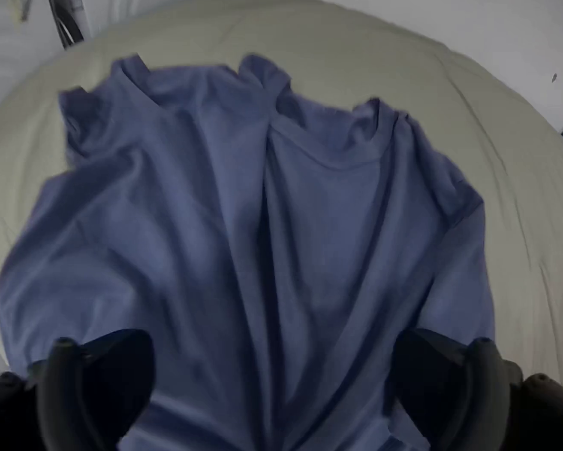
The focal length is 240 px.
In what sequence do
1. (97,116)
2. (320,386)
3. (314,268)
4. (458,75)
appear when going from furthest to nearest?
1. (458,75)
2. (97,116)
3. (314,268)
4. (320,386)

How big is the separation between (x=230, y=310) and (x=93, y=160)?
172mm

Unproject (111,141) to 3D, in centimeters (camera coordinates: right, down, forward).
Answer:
(-16.1, -7.9, 18.5)

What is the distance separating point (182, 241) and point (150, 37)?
44.9 centimetres

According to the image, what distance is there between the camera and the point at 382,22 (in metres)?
0.55

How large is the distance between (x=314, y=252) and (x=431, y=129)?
9.28 inches

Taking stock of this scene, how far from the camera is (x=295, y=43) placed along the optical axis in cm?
33.4

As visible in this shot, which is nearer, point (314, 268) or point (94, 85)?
point (314, 268)

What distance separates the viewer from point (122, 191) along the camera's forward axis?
155 millimetres

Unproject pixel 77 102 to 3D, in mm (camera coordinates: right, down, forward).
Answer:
(-241, -144, 196)

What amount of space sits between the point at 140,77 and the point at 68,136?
11.5cm

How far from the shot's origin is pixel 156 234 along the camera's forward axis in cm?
14.3

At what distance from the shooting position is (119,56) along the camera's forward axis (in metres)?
0.28

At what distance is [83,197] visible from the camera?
14.8 cm

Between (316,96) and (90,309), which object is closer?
(90,309)

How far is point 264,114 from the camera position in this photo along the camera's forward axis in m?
0.19

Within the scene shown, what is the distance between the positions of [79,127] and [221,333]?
0.846 feet

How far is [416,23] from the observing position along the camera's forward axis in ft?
2.04

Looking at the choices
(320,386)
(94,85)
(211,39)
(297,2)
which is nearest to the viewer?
(320,386)

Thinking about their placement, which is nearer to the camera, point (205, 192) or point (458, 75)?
point (205, 192)

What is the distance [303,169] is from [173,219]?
97mm

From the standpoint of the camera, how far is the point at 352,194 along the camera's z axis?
169 millimetres

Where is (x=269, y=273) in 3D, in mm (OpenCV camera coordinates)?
(-7, 28, 141)
